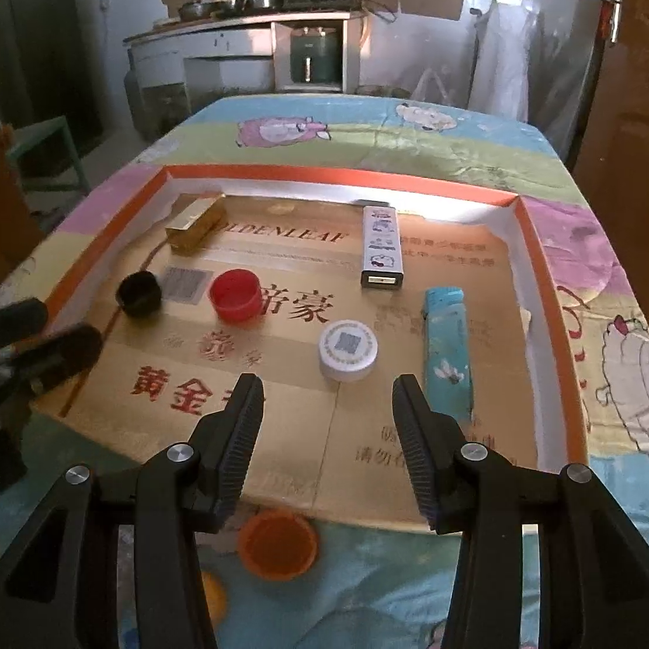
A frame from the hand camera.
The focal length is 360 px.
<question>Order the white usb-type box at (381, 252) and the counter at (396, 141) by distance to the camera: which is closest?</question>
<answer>The white usb-type box is the nearer one.</answer>
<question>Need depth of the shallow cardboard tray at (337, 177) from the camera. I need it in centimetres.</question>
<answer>Maybe 26.6 centimetres.</answer>
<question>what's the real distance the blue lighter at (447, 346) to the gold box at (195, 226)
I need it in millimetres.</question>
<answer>It comes to 183 millimetres.</answer>
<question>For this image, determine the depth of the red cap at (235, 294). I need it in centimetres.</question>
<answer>Maybe 20.0 centimetres.</answer>
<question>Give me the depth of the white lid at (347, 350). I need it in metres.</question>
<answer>Around 0.172 metres.</answer>
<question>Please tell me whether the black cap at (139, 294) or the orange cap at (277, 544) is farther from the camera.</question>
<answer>The black cap is more distant.</answer>
